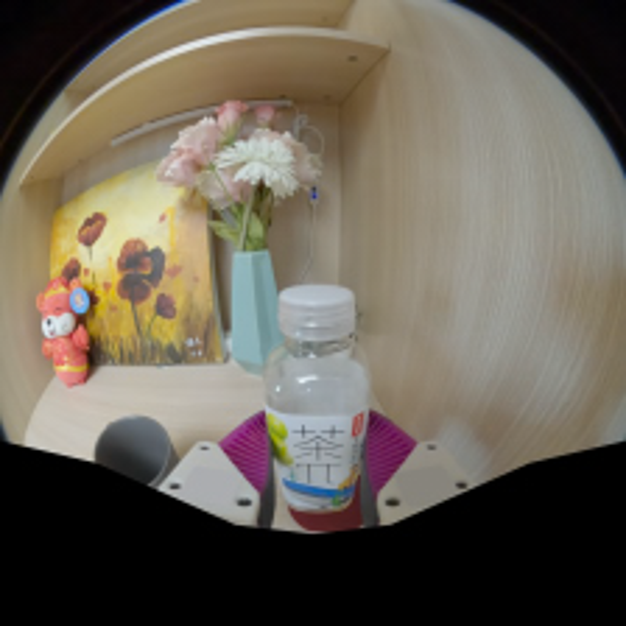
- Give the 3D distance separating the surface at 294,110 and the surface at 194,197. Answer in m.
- About 0.258 meters
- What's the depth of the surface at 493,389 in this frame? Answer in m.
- About 0.124 meters
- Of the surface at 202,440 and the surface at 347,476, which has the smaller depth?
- The surface at 347,476
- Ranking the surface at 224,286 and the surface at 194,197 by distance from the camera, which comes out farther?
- The surface at 224,286
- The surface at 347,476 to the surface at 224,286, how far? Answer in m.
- About 0.408 meters
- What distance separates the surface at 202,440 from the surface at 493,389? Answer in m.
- About 0.323 meters
